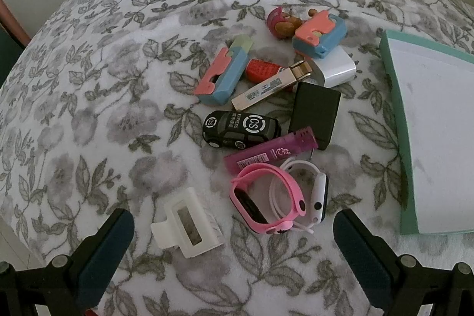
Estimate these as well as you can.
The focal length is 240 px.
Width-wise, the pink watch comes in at 5.0 centimeters.
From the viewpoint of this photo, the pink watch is 18.5 centimeters away.
